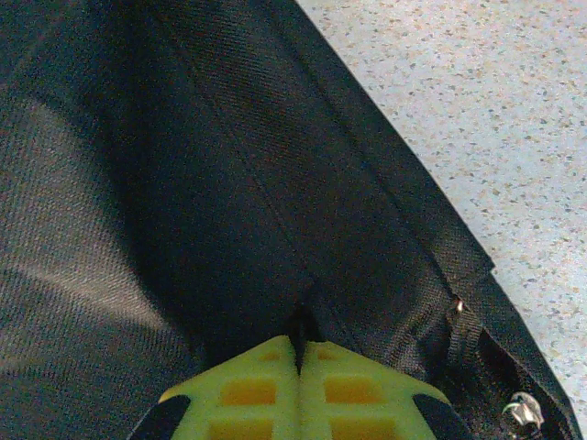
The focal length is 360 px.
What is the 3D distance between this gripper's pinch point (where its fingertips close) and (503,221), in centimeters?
16.4

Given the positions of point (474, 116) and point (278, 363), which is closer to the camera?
point (278, 363)

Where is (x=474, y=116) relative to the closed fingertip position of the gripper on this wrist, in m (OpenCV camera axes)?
(0.105, -0.098, 0.118)

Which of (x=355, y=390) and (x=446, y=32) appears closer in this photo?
(x=355, y=390)

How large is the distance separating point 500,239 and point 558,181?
2.00 inches

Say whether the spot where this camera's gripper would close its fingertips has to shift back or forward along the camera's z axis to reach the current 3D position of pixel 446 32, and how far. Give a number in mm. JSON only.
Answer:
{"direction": "forward", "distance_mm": 126}

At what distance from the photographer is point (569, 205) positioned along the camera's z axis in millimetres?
205

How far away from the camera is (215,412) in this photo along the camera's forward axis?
2.37 inches

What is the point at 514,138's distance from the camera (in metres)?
0.210

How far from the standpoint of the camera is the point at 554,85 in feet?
0.710

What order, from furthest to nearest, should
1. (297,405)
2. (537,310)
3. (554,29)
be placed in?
(554,29)
(537,310)
(297,405)

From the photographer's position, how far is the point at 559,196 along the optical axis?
20.6 centimetres

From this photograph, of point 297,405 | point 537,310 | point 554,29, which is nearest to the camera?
point 297,405

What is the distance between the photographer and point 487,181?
0.674 feet

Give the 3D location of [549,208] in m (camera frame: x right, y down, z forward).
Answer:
(0.147, -0.009, 0.204)

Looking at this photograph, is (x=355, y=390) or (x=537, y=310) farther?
(x=537, y=310)

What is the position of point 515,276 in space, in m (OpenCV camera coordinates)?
(0.123, 0.029, 0.198)

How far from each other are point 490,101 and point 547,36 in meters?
0.060

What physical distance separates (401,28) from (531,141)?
103mm

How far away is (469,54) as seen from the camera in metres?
0.217

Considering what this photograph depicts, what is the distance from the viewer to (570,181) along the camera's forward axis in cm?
20.7

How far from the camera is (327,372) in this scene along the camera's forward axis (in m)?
0.072

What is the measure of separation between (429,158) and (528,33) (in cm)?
10.7

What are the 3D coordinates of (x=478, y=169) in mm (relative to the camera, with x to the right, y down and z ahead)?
(106, -32, 206)

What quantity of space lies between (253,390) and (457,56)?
0.226 meters

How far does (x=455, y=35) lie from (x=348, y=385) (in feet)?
0.746
